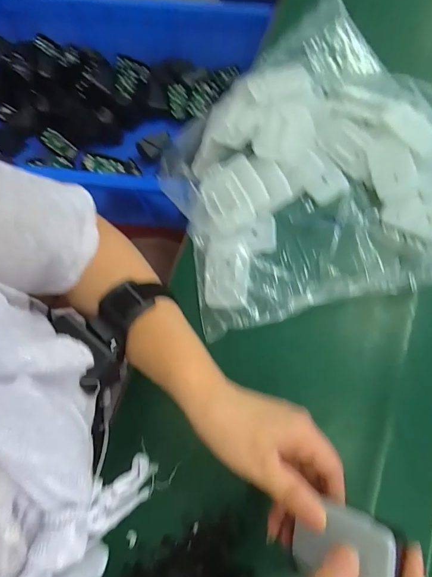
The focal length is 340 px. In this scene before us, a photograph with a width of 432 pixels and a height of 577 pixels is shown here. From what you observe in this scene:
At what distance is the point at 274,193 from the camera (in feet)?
1.216

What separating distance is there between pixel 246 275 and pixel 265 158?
134 millimetres

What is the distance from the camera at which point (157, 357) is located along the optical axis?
26.2 cm

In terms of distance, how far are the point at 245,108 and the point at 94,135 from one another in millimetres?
420

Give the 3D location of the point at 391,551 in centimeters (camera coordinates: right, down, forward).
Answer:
(9.7, 14.5, 17.5)

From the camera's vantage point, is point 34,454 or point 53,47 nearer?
point 34,454

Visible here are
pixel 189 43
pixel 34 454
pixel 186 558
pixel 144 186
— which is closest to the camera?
pixel 34 454

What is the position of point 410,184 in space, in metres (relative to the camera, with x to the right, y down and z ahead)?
(0.203, -0.107, 0.345)

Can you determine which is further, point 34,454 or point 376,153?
point 376,153

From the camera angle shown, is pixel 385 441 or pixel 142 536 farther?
pixel 385 441

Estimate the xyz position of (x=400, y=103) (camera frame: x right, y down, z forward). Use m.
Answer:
(0.194, -0.192, 0.352)

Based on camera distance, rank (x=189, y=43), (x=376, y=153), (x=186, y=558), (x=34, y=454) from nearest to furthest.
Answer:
(x=34, y=454), (x=186, y=558), (x=376, y=153), (x=189, y=43)

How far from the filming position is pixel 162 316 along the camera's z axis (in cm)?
27.6

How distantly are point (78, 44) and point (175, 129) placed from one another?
0.751 feet

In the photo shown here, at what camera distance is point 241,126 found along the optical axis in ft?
1.265

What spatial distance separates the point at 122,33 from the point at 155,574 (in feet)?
2.648

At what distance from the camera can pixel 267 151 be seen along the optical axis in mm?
377

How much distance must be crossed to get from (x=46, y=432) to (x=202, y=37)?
706 mm

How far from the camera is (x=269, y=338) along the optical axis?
0.359m

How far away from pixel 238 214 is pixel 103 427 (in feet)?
0.825

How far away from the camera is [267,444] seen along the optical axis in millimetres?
216

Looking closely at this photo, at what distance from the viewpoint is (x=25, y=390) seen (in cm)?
18.6

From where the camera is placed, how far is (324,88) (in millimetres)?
372
